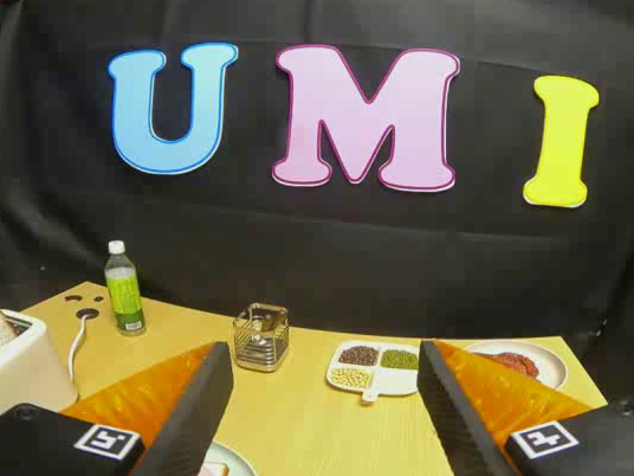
Between the worktop located at <305, 441> and the spot at <484, 455>, the one lying at greater depth is the worktop located at <305, 441>.
The small bottle located at <123, 291> sits 0.671 m from the camera.
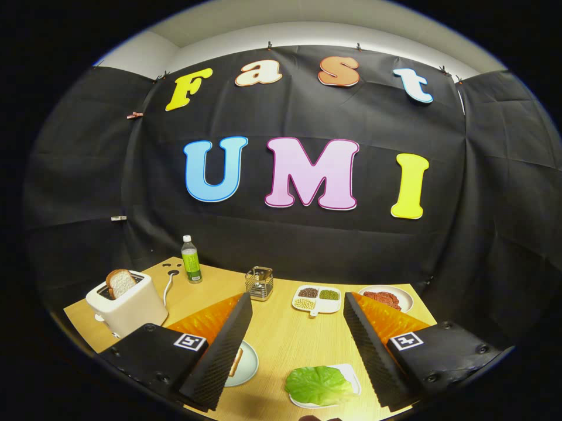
Between the tabletop located at <285, 339> and the spot at <351, 134>, the one lying at greater depth is the spot at <351, 134>.
The bottle located at <191, 259> sits 0.649 m from the camera.
